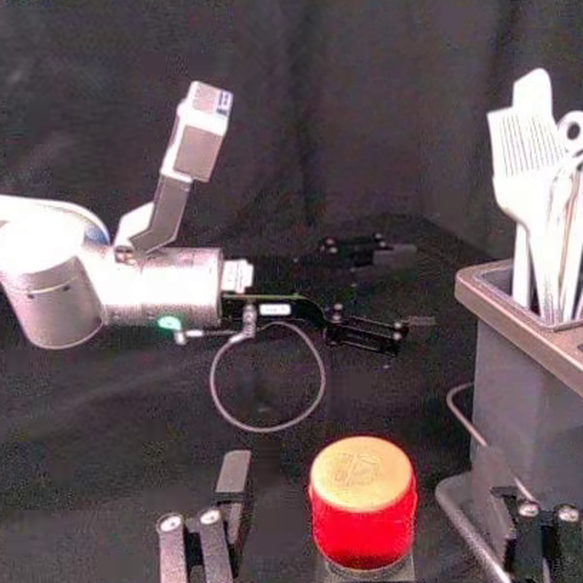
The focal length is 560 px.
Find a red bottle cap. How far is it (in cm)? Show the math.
Location: (362, 502)
Opposite edges: (310, 503), (417, 503)
Size in the image = 417 - 310 = 107 px
Real size ~ 3.0 cm
Distance = focal length * real size / size in the image = 560 * 3.0 / 107 = 15.7 cm
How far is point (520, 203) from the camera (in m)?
0.26
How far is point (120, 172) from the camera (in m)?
0.76
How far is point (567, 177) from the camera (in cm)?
24.5
